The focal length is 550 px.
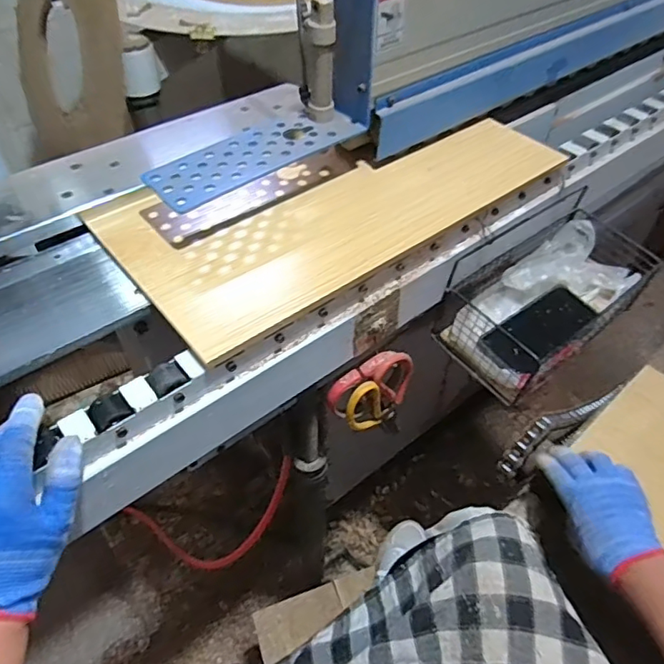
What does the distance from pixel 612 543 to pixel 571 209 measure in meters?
0.424

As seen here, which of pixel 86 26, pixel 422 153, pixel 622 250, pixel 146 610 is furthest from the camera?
pixel 146 610

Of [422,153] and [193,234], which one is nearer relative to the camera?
[193,234]

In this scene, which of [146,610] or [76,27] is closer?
[76,27]

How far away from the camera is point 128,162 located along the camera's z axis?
60.0 centimetres

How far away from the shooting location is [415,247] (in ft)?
1.819

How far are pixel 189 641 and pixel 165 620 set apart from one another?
6.9cm

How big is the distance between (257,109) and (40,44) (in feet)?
2.498

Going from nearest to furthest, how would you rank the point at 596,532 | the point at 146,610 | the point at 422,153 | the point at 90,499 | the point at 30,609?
the point at 30,609, the point at 90,499, the point at 596,532, the point at 422,153, the point at 146,610

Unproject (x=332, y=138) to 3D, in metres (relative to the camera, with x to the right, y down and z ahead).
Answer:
(0.000, -0.204, 0.577)

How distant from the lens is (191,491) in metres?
1.345

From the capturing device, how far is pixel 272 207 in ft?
2.003

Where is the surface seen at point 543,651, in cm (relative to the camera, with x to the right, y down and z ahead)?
(17.6, 26.5, 45.2)

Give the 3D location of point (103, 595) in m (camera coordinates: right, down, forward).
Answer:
(-0.503, 0.579, 1.204)

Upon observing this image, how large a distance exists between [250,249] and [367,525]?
3.063ft

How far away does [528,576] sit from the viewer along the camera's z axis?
1.598 ft

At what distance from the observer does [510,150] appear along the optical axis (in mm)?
661

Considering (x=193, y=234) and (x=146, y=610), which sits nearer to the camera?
(x=193, y=234)

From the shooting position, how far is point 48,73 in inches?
46.31

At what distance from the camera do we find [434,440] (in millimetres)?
1431

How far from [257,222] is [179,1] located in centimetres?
70.7

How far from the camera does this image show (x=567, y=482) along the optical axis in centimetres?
57.3

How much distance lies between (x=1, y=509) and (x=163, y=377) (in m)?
0.142
